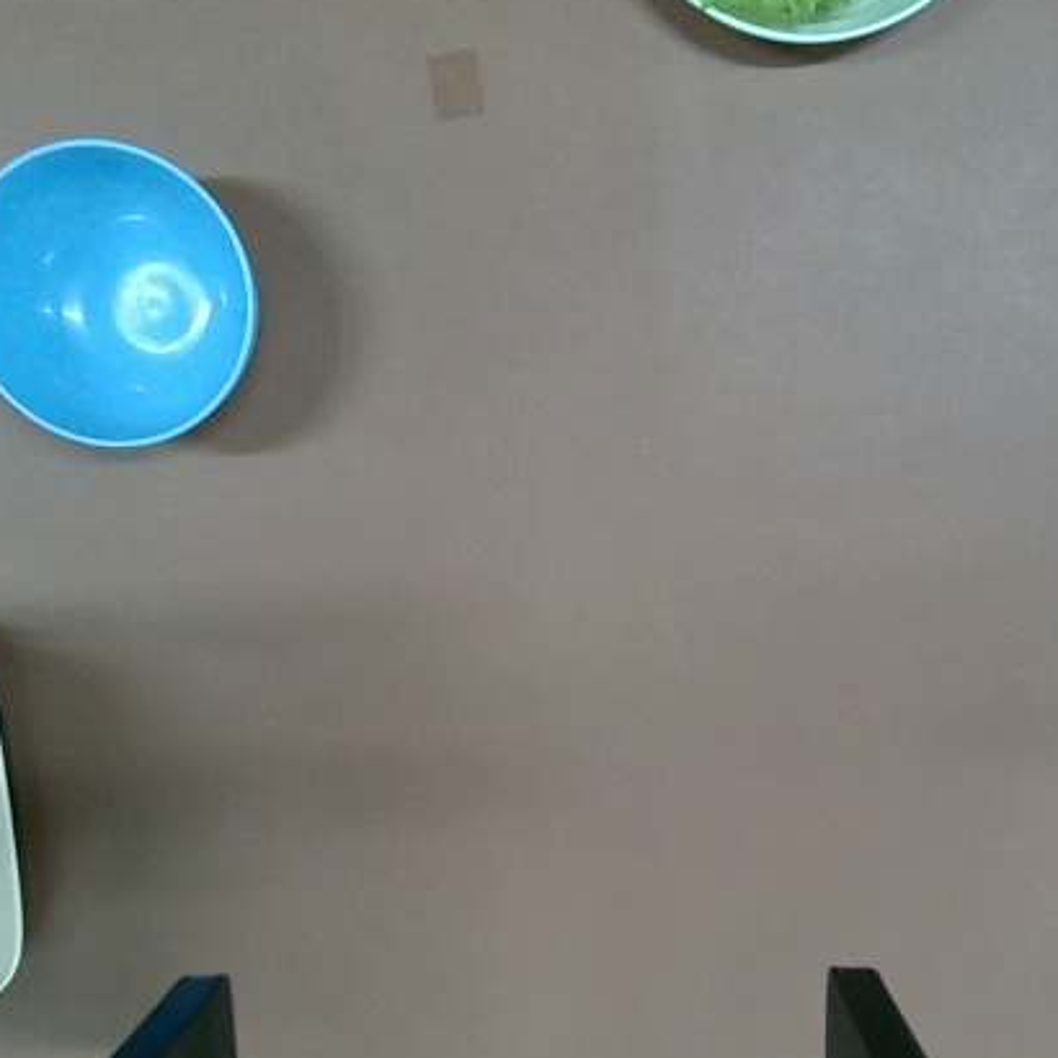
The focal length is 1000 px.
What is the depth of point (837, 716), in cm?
55.7
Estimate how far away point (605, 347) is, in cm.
51.2
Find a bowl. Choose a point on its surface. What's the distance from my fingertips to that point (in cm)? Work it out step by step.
Where the fingertips would meet: at (536, 990), depth ≈ 16.4 cm
Bowl: at (107, 298), depth ≈ 49.1 cm
Forward = object depth − fingertip depth = 49.1 − 16.4 = 32.7 cm
Right of the fingertips ≈ -23.3 cm
Down from the fingertips ≈ -21.8 cm
Straight-line distance = √(forward² + right² + down²) = √(32.7² + (-23.3)² + (-21.8)²) = 45.7 cm
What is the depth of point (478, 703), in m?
0.55
